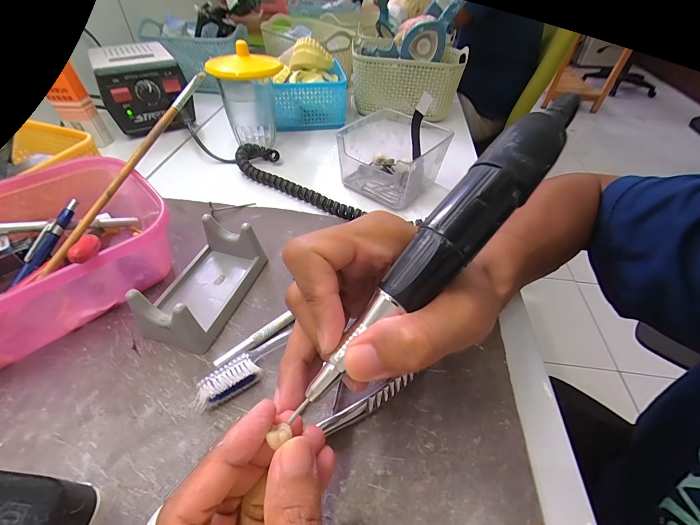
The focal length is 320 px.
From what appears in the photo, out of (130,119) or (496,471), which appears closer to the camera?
(496,471)

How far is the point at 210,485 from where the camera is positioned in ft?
0.369

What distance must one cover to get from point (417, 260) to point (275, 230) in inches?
8.21

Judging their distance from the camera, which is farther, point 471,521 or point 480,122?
point 480,122

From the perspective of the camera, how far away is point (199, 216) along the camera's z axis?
324mm

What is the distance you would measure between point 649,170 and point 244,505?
9.019 feet

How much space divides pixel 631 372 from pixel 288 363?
1.305 metres

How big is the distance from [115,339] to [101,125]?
0.330m

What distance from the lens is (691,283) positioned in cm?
23.2

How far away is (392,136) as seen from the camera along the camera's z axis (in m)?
0.388

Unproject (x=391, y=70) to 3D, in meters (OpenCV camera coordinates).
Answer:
(0.058, -0.268, 0.442)

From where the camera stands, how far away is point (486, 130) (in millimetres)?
1190

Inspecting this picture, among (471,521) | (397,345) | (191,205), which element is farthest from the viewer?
(191,205)

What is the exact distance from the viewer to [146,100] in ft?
1.343

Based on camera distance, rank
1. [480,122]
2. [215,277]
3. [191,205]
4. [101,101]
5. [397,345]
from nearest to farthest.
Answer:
[397,345]
[215,277]
[191,205]
[101,101]
[480,122]

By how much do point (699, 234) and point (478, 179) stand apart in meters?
0.213

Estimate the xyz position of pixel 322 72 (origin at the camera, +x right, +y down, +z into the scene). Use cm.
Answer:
(-4.0, -27.9, 46.6)

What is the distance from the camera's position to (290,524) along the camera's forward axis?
0.106 m

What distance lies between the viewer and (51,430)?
7.21 inches

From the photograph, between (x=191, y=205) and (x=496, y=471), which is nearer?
(x=496, y=471)

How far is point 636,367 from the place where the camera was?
1012mm

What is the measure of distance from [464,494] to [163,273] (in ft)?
0.846

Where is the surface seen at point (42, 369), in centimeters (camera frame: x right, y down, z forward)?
(-20.1, 7.0, 20.8)
